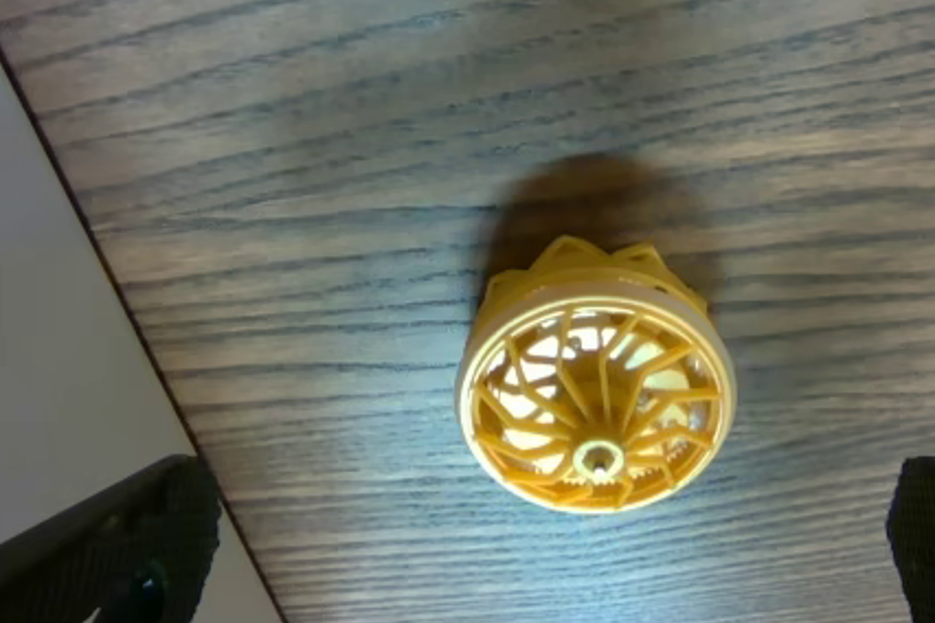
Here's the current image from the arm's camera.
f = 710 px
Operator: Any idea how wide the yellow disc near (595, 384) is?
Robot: 0.051 m
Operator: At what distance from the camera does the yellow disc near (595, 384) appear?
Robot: 0.124 m
